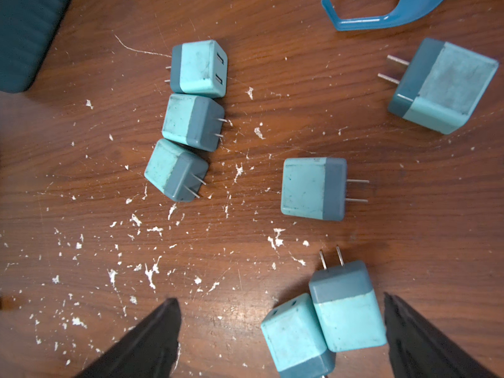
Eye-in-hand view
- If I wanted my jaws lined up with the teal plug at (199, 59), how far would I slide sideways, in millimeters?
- 68 mm to the left.
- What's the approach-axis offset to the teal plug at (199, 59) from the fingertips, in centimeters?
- Approx. 15.6 cm.
